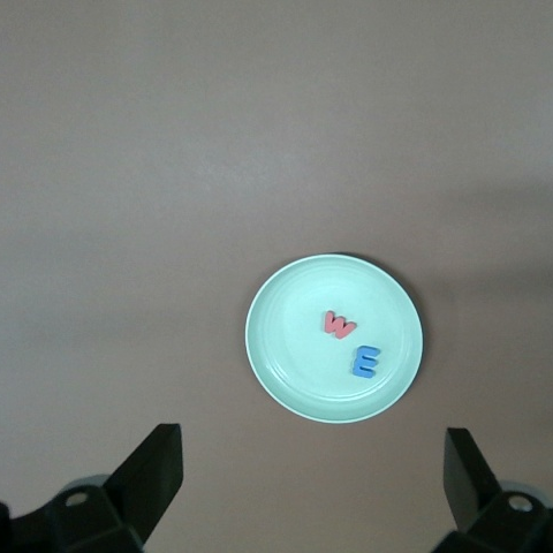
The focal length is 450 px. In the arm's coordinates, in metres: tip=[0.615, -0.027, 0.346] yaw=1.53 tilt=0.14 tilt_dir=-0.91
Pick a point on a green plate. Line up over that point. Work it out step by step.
Green plate: pixel (304, 350)
Spot straight below the gripper: (366, 282)
Offset right in the image ≈ -0.074 m
Offset up in the image ≈ -0.084 m
Image right, in the arm's axes = (cos(yaw), sin(yaw)) = (cos(1.53), sin(1.53)) = (0.041, 0.999)
Image up, in the arm's axes = (-sin(yaw), cos(yaw)) = (-0.999, 0.041)
Move = offset right × image right + offset up × image up = -0.074 × (0.041, 0.999) + (-0.084) × (-0.999, 0.041) = (0.081, -0.077) m
Goal = tip + move = (0.615, -0.027) + (0.081, -0.077) = (0.696, -0.104) m
Distance to move = √(0.081² + (-0.077)²) = 0.112 m
Lined up to begin with (within 0.02 m)? 0.112 ≥ 0.02, so no
